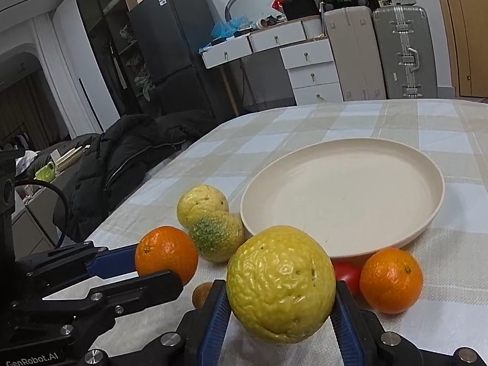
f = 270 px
**Question:** With pixel columns counted from the left edge, is the centre column minus the tomato @ (348, 272)'s column negative or positive?
**Answer:** negative

**Question:** To protect a centred gripper from the tomato @ (348, 272), on which side should a bumper pad go, right or left?
**Answer:** right

**Question:** If depth keying removed only the more distant of the tomato @ (348, 272) and the bumpy yellow citrus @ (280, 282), would the bumpy yellow citrus stay in the picture?
**Answer:** yes

**Question:** If the tomato @ (348, 272) were put where the bumpy yellow citrus is and the bumpy yellow citrus where the tomato @ (348, 272) is, would the bumpy yellow citrus be moving toward the camera?
**Answer:** no

